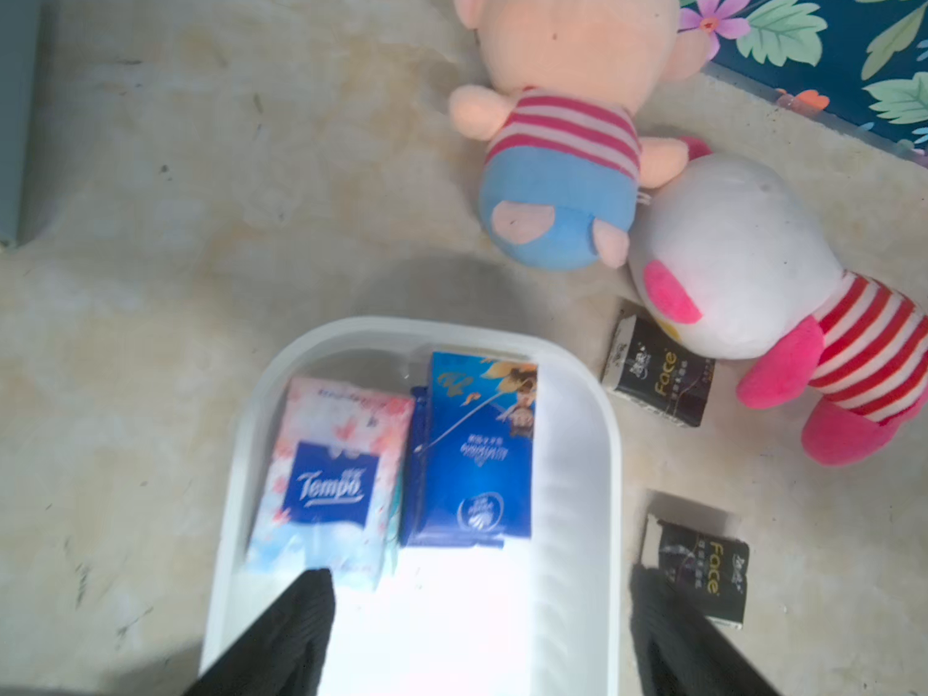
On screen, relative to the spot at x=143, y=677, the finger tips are higher.
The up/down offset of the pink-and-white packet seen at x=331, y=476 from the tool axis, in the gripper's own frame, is 2.5 centimeters down.
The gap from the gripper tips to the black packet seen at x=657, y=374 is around 19.2 centimeters.
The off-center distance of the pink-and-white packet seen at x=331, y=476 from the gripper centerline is 6.3 centimeters to the left.
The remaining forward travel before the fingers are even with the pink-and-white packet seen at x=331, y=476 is 6.3 centimeters.
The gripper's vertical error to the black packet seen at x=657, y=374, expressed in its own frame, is 3.6 centimeters down.
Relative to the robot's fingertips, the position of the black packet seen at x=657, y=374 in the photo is higher.
